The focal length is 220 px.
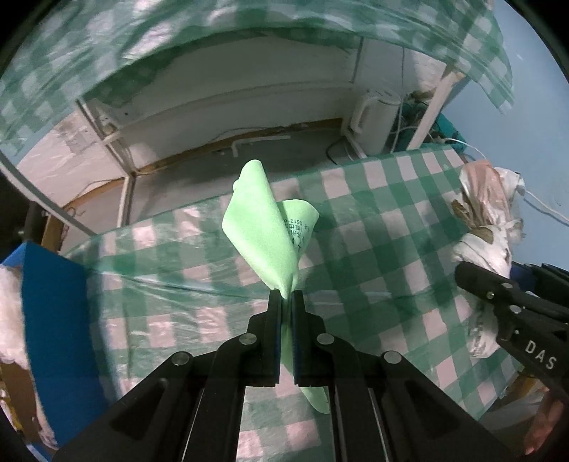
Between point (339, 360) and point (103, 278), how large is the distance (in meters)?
0.27

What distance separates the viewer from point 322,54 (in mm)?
481

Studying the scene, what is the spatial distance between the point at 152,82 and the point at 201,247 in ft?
1.89

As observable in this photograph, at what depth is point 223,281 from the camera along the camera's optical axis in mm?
217

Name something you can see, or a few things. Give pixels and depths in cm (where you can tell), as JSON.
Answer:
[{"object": "blue bin", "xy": [53, 320]}, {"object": "checked tablecloth", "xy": [373, 249], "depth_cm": 23.4}, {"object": "thin green cloth", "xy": [265, 235], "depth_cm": 13.2}]

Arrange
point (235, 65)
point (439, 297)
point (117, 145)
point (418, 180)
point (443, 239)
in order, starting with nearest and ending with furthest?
point (439, 297)
point (443, 239)
point (418, 180)
point (235, 65)
point (117, 145)

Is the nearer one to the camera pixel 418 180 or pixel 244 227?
pixel 244 227

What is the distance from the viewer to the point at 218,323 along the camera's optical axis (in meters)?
0.20

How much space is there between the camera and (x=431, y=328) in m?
0.20

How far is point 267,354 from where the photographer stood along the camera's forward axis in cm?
7.3

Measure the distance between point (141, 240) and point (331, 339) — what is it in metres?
0.24

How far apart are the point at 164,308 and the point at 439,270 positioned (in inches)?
12.79

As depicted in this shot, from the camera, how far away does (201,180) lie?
2.368 feet

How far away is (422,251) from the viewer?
23.3 cm

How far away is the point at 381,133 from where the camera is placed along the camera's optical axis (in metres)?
0.66

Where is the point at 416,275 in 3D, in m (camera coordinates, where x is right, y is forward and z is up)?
(0.160, 0.223, -0.043)

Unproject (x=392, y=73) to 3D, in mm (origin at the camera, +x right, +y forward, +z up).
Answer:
(357, 491, 543)

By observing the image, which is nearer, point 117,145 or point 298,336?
point 298,336
